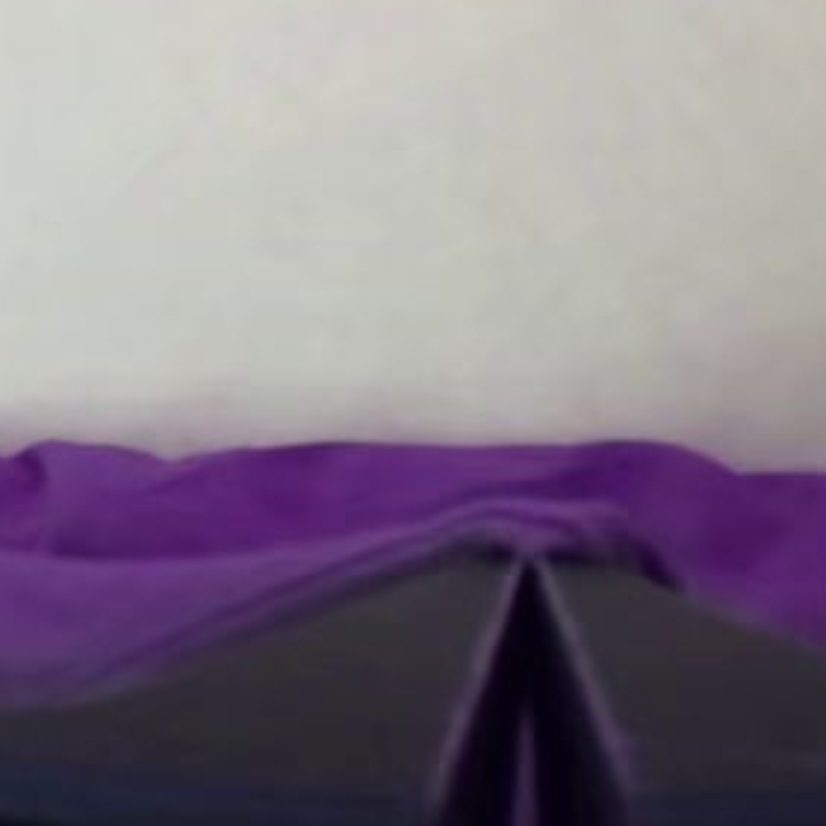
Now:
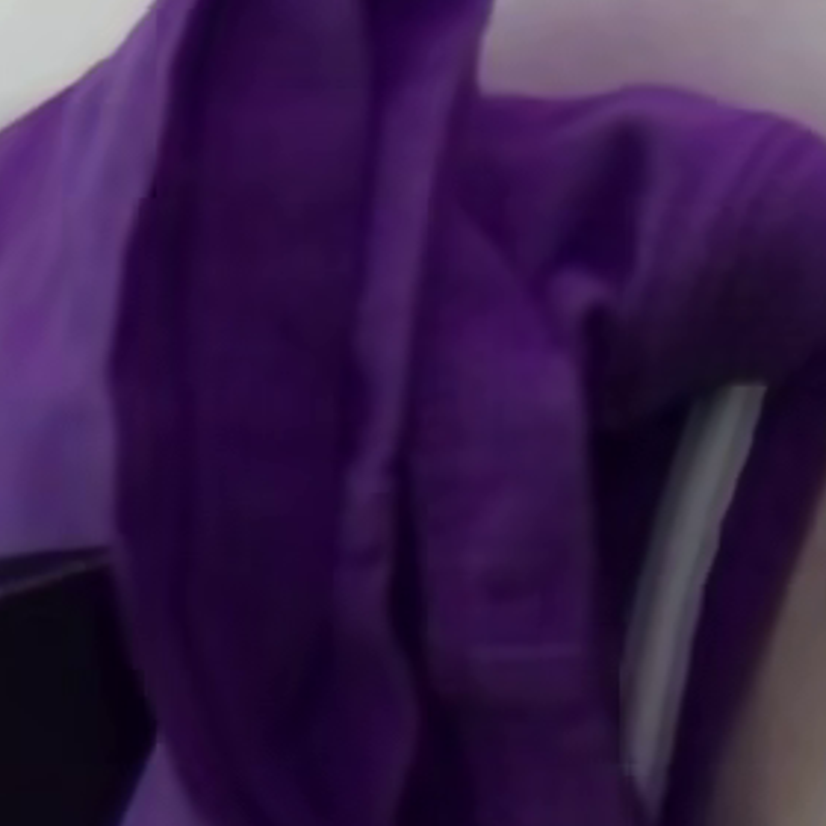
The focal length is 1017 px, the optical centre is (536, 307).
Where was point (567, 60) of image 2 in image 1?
[179, 408]
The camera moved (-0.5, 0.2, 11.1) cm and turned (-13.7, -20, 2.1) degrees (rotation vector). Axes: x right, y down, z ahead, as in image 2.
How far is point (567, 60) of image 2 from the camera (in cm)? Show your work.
Same point in image 1: (179, 408)
Lens distortion: too large to triangulate
Depth by eye ≈ 13.7 cm
